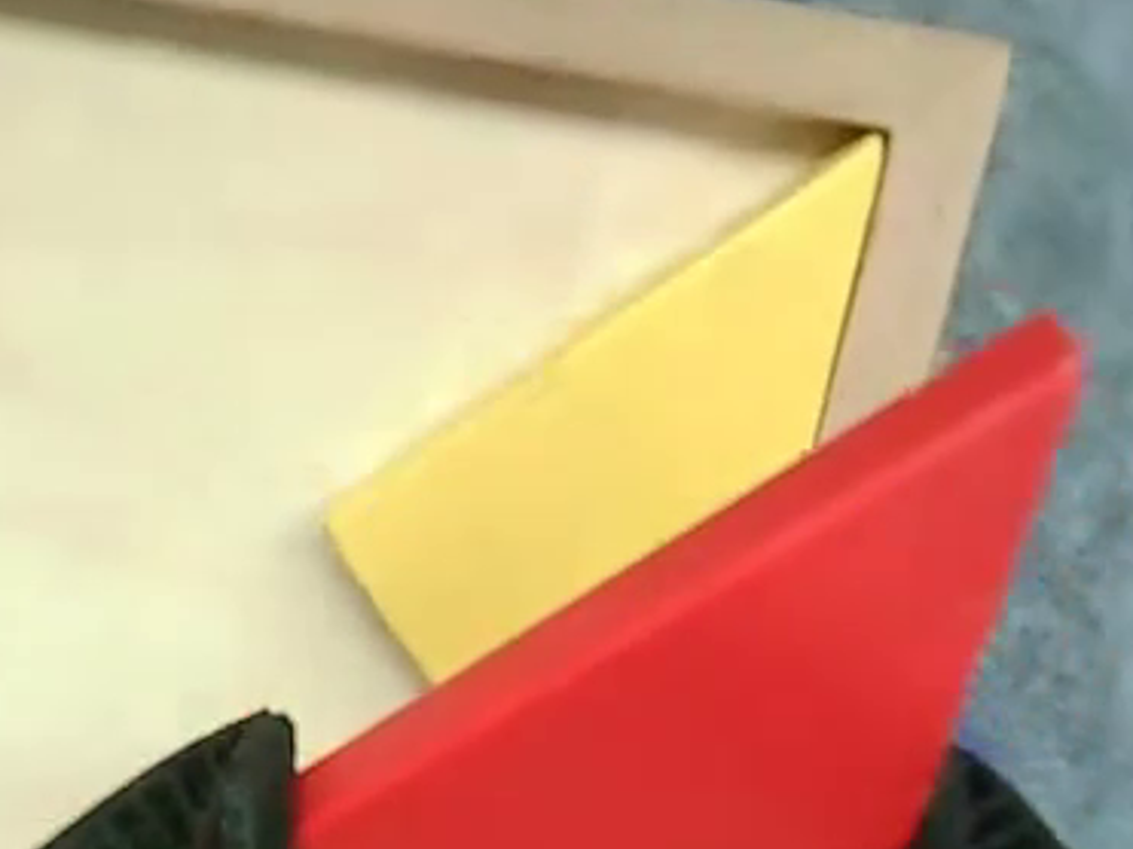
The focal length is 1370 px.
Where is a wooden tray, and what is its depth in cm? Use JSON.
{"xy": [172, 193], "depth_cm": 15.1}
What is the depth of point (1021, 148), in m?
0.143
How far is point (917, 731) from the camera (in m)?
0.108
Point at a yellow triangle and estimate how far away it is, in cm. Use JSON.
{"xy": [682, 398], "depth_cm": 14.3}
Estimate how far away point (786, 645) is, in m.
0.104
